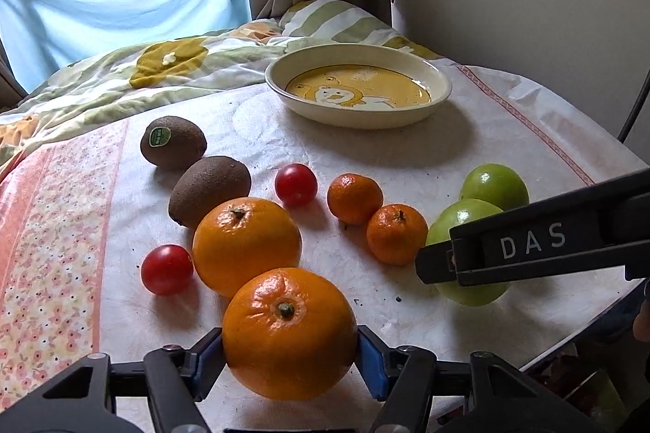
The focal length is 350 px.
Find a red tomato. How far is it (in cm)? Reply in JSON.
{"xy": [168, 265], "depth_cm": 19.6}
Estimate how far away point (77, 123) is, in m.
0.726
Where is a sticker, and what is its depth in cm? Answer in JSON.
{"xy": [161, 136], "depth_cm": 26.5}
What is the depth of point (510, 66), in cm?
76.1
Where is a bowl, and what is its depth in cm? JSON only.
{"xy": [364, 94], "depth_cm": 34.3}
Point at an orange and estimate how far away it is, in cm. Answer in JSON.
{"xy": [289, 330], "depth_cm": 12.1}
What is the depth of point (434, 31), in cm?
101.4
